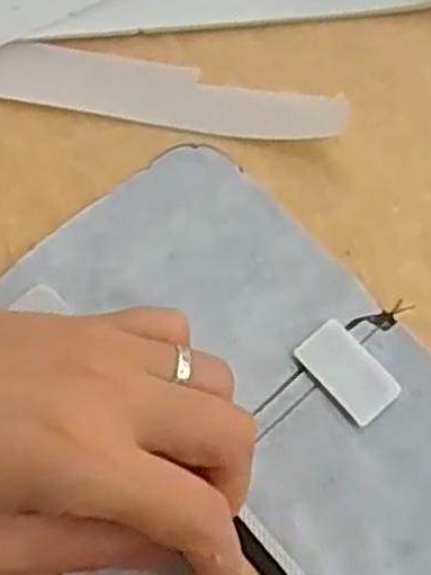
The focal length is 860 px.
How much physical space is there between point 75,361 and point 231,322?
0.07 meters

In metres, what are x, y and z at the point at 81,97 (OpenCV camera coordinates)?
(-0.049, -0.069, 0.308)

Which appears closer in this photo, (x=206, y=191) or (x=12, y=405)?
(x=12, y=405)

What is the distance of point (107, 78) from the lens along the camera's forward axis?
312mm

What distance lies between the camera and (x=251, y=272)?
0.29m

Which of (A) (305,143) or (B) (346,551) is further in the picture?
(A) (305,143)

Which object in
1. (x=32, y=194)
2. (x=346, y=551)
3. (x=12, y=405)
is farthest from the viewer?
(x=32, y=194)

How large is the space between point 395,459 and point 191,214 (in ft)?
0.34

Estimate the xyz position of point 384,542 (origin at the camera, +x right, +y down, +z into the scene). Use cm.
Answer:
(5.2, 7.8, 26.9)

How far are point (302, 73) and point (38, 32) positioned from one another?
3.94 inches

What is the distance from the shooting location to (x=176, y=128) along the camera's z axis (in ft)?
1.01

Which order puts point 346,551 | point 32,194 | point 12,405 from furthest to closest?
1. point 32,194
2. point 346,551
3. point 12,405

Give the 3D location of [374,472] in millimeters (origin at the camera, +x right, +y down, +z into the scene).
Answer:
(50, 58, 275)

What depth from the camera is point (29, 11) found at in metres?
0.32

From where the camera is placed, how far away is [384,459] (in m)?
0.28

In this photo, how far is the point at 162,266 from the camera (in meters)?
0.29

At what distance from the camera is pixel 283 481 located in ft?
0.89

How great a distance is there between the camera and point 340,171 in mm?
305

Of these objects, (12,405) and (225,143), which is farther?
(225,143)

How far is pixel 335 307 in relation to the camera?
0.951 ft

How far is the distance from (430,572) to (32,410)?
135 mm

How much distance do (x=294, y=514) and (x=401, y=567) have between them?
3.6 cm

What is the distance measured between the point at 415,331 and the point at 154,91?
126 mm
